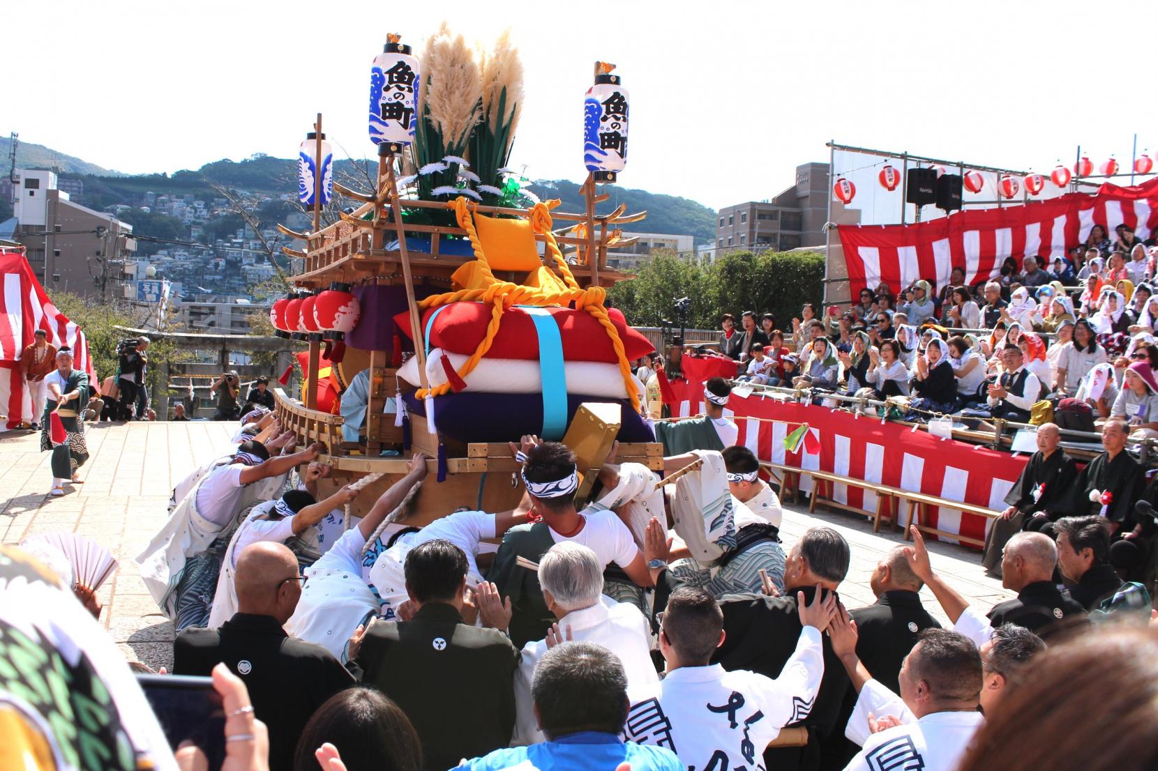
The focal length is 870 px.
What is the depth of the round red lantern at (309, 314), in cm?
610.5
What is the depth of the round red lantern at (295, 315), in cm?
669.9
